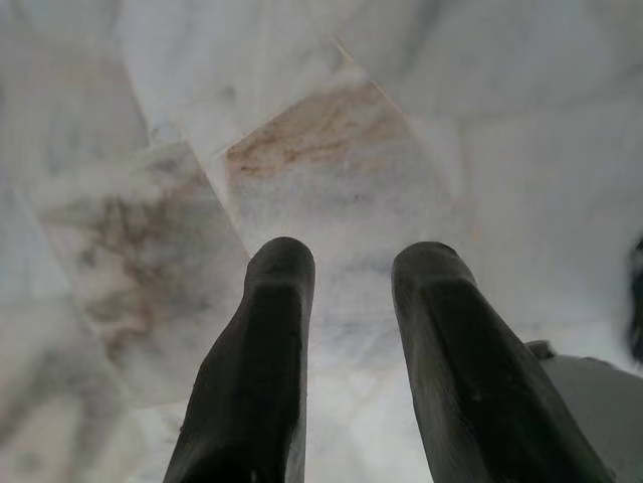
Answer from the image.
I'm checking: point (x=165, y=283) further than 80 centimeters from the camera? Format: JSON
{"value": false}
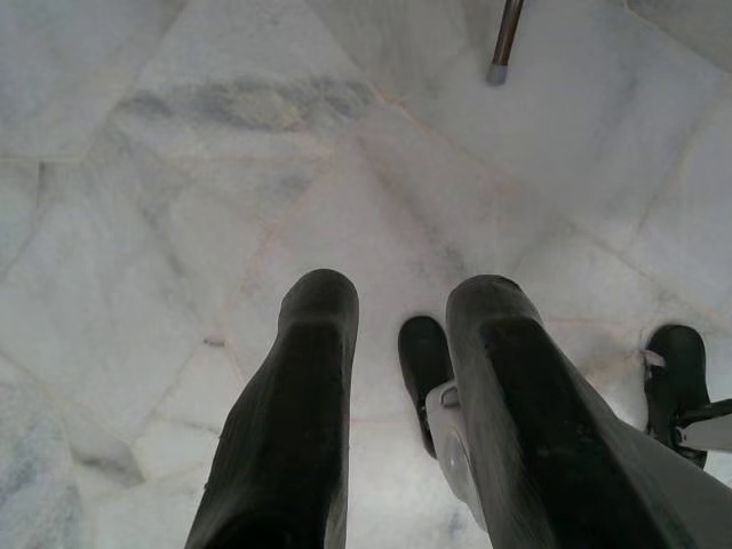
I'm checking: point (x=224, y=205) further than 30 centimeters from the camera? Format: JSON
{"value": true}
